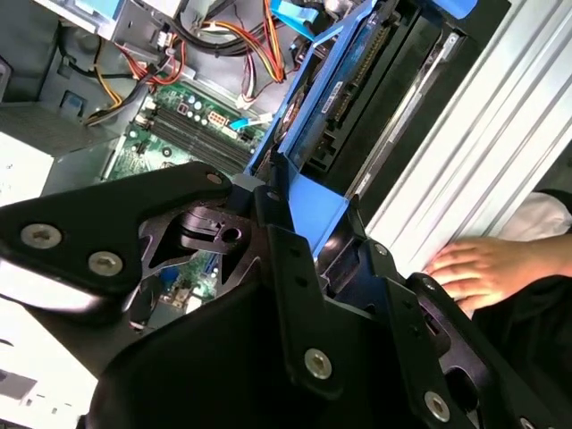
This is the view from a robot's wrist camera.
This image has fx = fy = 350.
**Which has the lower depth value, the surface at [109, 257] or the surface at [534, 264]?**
the surface at [109, 257]

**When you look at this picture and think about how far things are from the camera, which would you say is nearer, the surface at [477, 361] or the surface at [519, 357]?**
the surface at [477, 361]

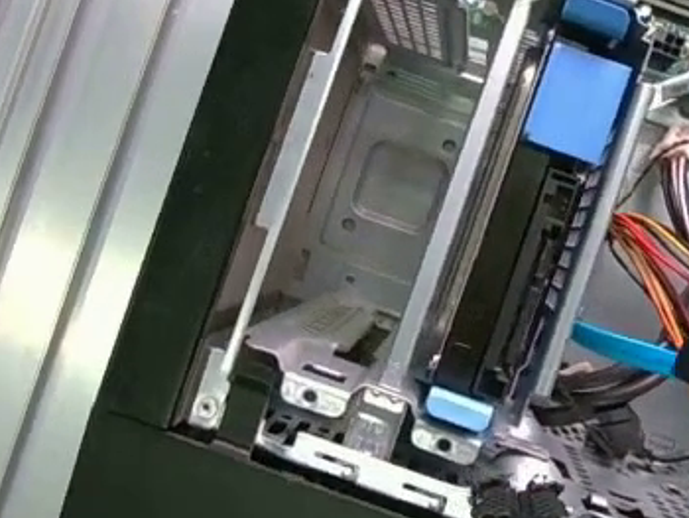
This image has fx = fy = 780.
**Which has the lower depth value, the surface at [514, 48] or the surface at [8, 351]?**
the surface at [514, 48]

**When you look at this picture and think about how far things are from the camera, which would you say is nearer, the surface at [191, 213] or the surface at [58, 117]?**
the surface at [191, 213]

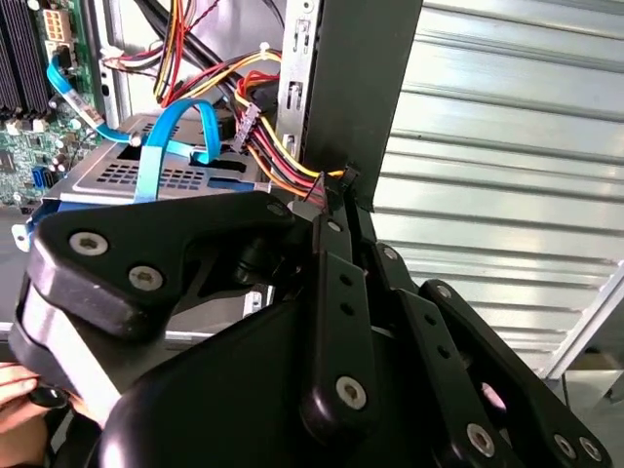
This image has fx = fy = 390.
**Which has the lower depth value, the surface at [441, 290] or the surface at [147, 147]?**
the surface at [441, 290]

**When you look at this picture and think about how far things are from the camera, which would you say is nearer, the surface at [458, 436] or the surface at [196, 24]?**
the surface at [458, 436]

